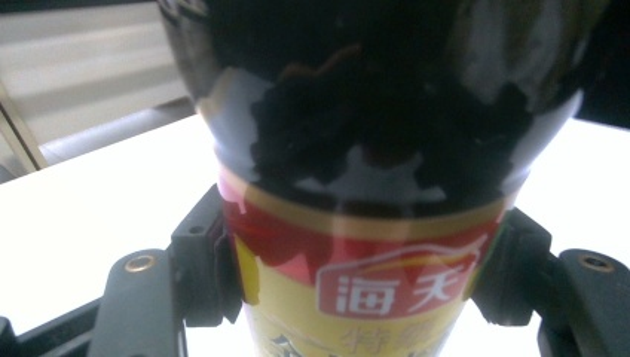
Let me know the depth of the red-and-yellow label located at x=357, y=286. -> It's 58 millimetres away.
how far apart the point at x=603, y=133 and the red-and-yellow label located at x=357, y=286 -> Looks like 437 millimetres.
Which one is more in the foreground, the point at x=603, y=133 or the point at x=287, y=64? -> That's the point at x=287, y=64.
I'm trying to figure out if the point at x=24, y=63 or the point at x=259, y=278 is closer to the camera. Which? -> The point at x=259, y=278.
Let me know the depth of the point at x=354, y=323. -> 64 millimetres from the camera.
Estimate how far the point at x=287, y=64 lies from the point at x=127, y=36 in the physical scene. -> It comes to 1475 millimetres.
Need depth of the point at x=127, y=36 from the camera. -> Estimated at 1217 millimetres.
In this picture, how far from the camera is the point at x=190, y=235? -> I'd say 73 millimetres.
